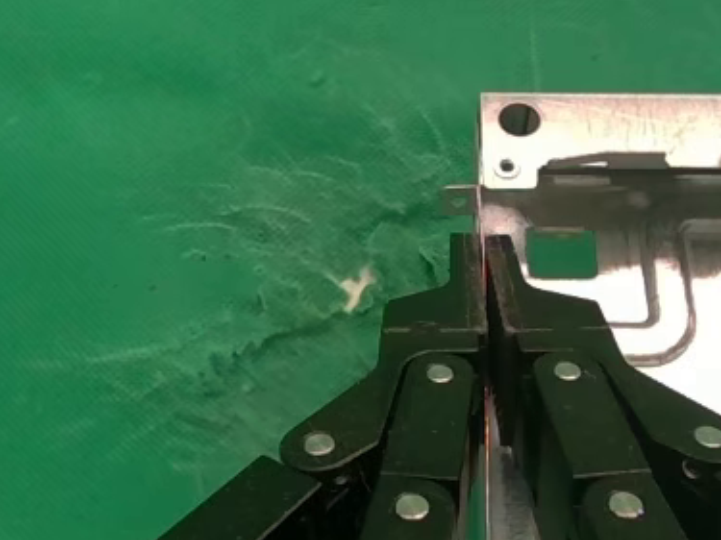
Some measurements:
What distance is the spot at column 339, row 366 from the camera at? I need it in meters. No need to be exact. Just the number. 0.24
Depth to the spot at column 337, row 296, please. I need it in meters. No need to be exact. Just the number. 0.24
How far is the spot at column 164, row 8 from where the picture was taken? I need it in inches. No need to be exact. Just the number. 10
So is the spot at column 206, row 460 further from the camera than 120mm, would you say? Yes.
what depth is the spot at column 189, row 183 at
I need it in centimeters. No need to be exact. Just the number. 24
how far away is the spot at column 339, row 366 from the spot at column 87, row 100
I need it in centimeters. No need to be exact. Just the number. 10
